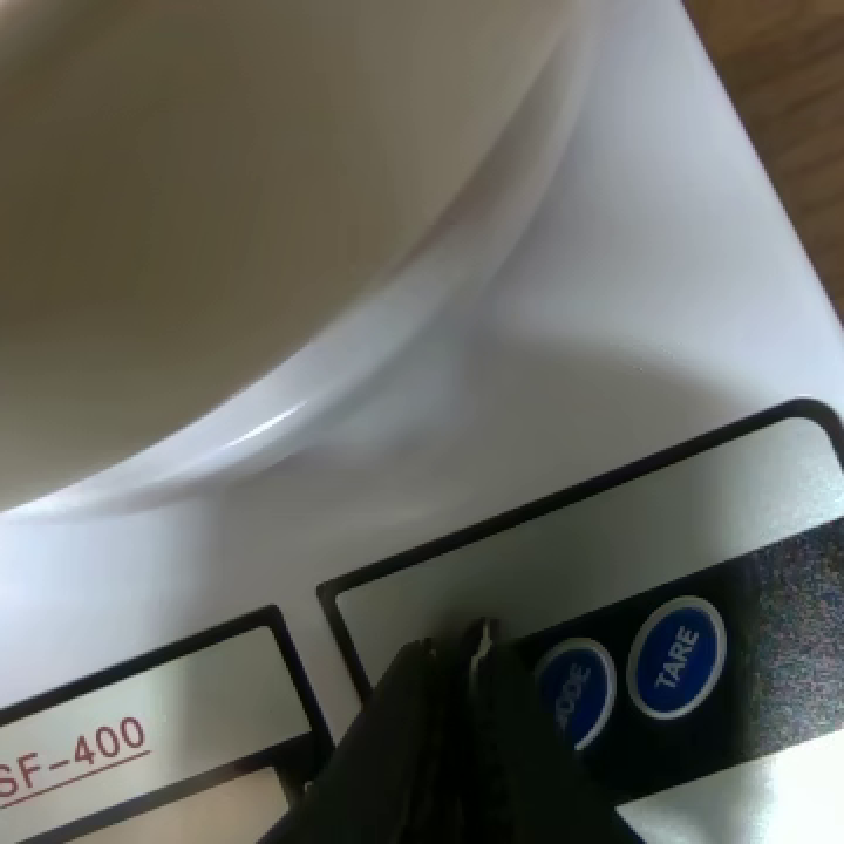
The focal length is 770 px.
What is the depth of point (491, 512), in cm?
9.4
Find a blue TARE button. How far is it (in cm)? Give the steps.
Location: (676, 659)
Endpoints: (633, 701), (718, 617)
Size in pixels = √((718 − 633)² + (701 − 617)²) = 120 px
Actual size ≈ 1.4 cm
Distance = focal length × actual size ÷ size in pixels = 770 × 1.4 ÷ 120 = 9.0 cm
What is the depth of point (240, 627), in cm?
9.7
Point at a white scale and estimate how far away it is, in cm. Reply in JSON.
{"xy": [228, 608], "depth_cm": 9.7}
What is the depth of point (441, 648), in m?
0.09
